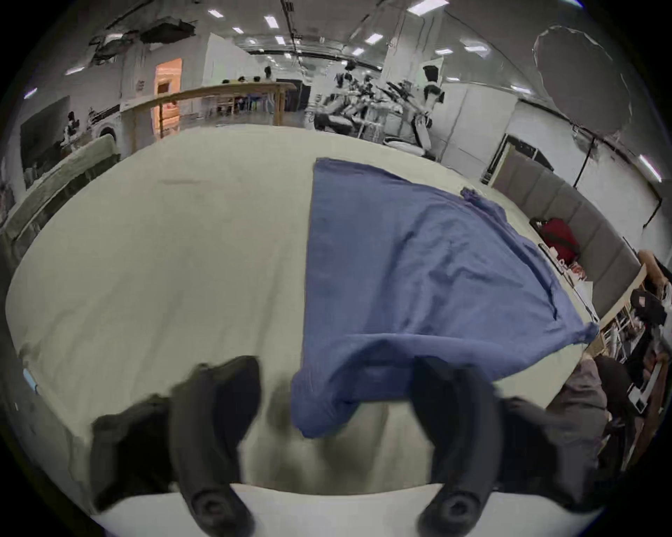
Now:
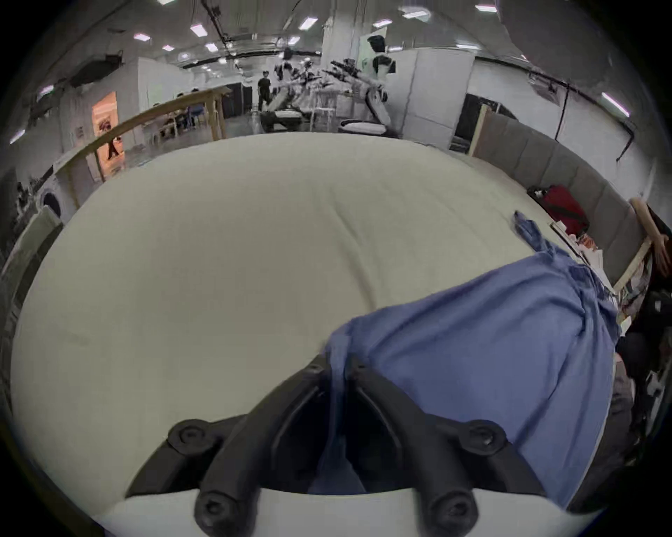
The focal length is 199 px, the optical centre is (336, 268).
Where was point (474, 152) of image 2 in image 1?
[493, 183]
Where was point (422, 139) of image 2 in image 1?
[458, 169]
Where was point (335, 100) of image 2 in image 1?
[385, 117]
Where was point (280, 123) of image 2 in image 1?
[331, 127]
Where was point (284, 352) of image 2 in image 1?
[325, 198]
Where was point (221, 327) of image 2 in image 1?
[298, 188]
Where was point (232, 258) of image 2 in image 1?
[305, 174]
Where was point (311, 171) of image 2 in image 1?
[351, 157]
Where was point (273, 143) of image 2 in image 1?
[328, 138]
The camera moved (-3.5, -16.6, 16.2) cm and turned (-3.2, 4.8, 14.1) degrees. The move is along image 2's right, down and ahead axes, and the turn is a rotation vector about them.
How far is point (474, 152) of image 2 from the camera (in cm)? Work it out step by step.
In image 1: (493, 183)
Lens distortion: too large to triangulate
Depth by eye: about 91.5 cm
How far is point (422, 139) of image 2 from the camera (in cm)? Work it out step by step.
In image 1: (458, 169)
Lens distortion: too large to triangulate
Depth by eye: about 240.6 cm
